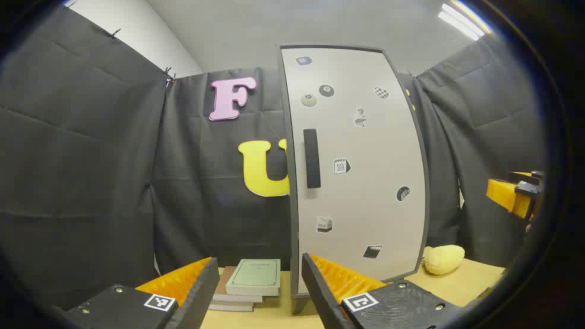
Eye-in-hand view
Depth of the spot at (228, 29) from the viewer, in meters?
From the viewpoint of this photo, the spot at (228, 29) is 1.778 meters away.
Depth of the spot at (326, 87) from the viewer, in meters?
From the viewpoint of this photo, the spot at (326, 87) is 0.502 meters away.
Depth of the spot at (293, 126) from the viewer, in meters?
From the viewpoint of this photo, the spot at (293, 126) is 0.474 meters away.
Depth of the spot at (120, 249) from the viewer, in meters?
From the viewpoint of this photo, the spot at (120, 249) is 0.515 meters away.
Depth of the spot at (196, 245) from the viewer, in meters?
From the viewpoint of this photo, the spot at (196, 245) is 0.848 meters away.
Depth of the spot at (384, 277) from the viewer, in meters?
From the viewpoint of this photo, the spot at (384, 277) is 0.402 meters away.
